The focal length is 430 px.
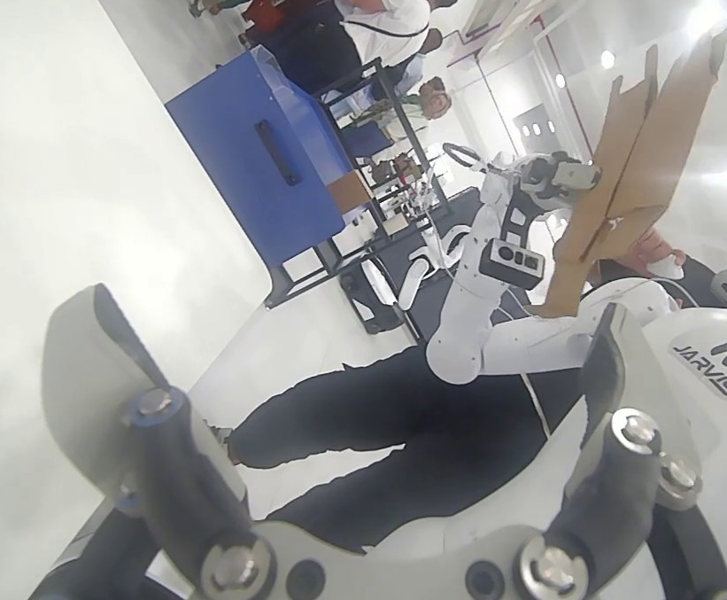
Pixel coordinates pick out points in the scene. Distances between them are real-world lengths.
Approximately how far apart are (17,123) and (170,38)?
274.7cm

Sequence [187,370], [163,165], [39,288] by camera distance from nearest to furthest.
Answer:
[39,288] < [187,370] < [163,165]

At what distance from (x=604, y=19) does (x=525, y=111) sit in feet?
5.315

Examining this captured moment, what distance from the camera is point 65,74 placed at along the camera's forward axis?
538mm

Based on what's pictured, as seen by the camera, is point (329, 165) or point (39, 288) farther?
point (329, 165)

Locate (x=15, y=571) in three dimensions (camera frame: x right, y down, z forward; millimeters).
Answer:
(-217, 169, 267)

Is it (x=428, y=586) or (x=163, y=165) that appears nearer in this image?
(x=428, y=586)

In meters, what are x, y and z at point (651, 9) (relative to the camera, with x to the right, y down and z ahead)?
(3.483, -3.537, 4.586)

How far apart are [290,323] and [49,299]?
2.101 m

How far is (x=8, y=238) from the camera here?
0.371 metres

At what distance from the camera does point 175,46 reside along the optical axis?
8.611 feet

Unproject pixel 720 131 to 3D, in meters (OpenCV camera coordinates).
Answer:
(4.064, -1.919, 4.304)

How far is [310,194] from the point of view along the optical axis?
91.3cm

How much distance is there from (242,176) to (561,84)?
23.373 feet

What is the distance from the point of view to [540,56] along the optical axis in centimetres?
635.6

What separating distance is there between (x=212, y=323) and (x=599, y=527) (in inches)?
22.78

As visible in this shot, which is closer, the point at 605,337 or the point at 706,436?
the point at 605,337

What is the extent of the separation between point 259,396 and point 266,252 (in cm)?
106.4

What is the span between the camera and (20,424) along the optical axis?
1.029ft

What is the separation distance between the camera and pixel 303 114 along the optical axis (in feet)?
3.571

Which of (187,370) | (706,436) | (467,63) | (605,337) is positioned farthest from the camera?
(467,63)

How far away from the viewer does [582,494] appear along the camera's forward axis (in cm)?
6.7

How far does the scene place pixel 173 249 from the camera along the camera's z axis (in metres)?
0.585
